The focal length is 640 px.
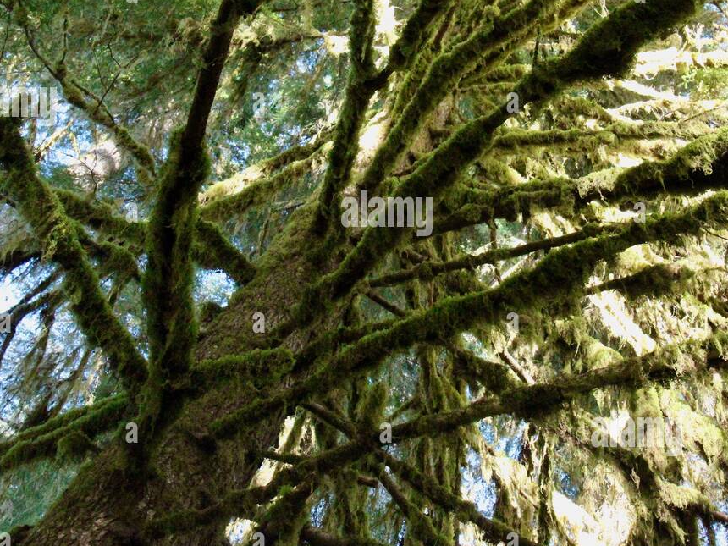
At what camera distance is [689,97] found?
4815 millimetres

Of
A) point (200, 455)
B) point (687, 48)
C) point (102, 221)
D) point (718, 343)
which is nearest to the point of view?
point (718, 343)

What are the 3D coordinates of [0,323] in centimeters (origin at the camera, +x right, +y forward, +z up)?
(-236, 425, -33)

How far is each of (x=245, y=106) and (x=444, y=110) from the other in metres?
2.89

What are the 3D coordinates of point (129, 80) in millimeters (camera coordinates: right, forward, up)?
(-2183, 5956, 1792)

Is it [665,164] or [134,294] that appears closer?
[665,164]

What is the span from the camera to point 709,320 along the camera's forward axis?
4180 millimetres

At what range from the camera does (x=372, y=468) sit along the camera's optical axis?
3582 mm

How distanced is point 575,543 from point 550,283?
8.69 feet

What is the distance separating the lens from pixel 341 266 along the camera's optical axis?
9.32 feet

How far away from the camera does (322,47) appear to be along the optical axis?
720 cm

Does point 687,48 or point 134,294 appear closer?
point 687,48

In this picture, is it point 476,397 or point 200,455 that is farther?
point 476,397

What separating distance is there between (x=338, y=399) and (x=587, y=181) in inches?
83.2

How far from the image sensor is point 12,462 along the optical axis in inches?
125

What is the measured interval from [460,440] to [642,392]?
48.2 inches

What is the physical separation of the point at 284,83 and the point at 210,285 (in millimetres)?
2867

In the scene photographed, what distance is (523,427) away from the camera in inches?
247

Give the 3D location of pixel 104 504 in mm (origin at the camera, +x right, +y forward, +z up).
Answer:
(-1087, 2748, -969)

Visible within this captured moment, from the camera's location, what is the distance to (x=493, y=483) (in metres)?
4.59

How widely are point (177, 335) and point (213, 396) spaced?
1019 millimetres

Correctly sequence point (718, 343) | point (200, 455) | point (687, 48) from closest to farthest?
1. point (718, 343)
2. point (200, 455)
3. point (687, 48)

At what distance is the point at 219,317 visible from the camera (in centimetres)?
375
